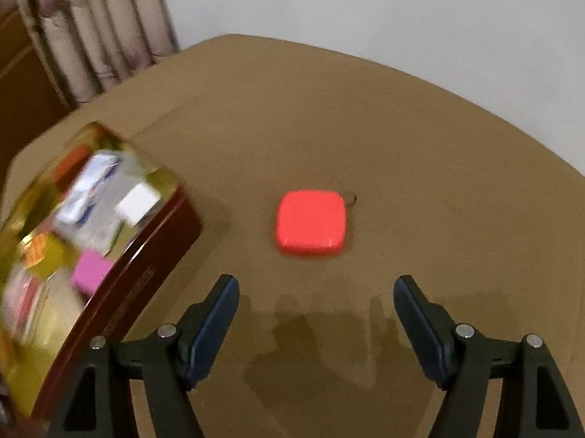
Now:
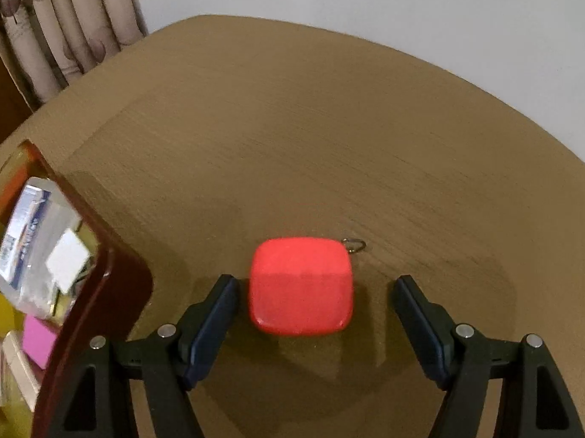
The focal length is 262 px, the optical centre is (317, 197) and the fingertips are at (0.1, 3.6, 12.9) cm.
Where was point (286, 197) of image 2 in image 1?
[306, 169]
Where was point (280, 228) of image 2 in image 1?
[299, 186]
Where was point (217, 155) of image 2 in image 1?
[252, 142]
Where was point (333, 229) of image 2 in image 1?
[339, 191]
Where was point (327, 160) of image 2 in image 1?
[338, 147]
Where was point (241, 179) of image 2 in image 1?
[274, 157]
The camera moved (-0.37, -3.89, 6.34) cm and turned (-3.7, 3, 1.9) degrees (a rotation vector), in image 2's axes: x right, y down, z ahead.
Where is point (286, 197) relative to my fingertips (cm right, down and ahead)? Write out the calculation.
In image 1: (306, 169)
Lens distortion: small
Without the rotation = (306, 169) rotated by (3.7, -3, -1.9) degrees = (291, 152)
Shift in y = 152 - 197 = -45 px
Pixels from centre = 152 - 197 = -45 px
Depth = (focal length * move down - pixels from centre * move ahead) / shift = (262 * (-3.89) - (-45) * 6.34) / (-45) = (-1019.18 - (-285.3)) / (-45) = -733.88 / (-45) = 16.3 cm
Right of the camera = (x - centre x) * depth / focal length = (286 - 317) * 16.3 / 262 = -1.9 cm
Down from the camera = (y - centre y) * depth / focal length = (197 - 197) * 16.3 / 262 = 0.0 cm
Offset = (right, down, depth) - fingertips = (-1.9, 0.0, 16.3) - (0.1, 3.6, 12.9) = (-2.0, -3.6, 3.4) cm
Would the fingertips close on that exact spot? no
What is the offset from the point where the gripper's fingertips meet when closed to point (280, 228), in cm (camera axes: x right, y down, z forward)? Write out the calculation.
In image 1: (299, 186)
Lens distortion: small
Without the rotation = (299, 186) rotated by (3.7, -3, -1.9) degrees = (284, 170)
Shift in y = 170 - 228 = -58 px
Pixels from centre = 170 - 197 = -27 px
Depth = (focal length * move down - pixels from centre * move ahead) / shift = (262 * (-3.89) - (-27) * 6.34) / (-58) = (-1019.18 - (-171.18)) / (-58) = -848 / (-58) = 14.6 cm
Right of the camera = (x - centre x) * depth / focal length = (280 - 317) * 14.6 / 262 = -2.1 cm
Down from the camera = (y - centre y) * depth / focal length = (228 - 197) * 14.6 / 262 = 1.7 cm
Offset = (right, down, depth) - fingertips = (-2.1, 1.7, 14.6) - (0.1, 3.6, 12.9) = (-2.2, -1.9, 1.7) cm
Would the fingertips close on that exact spot? no
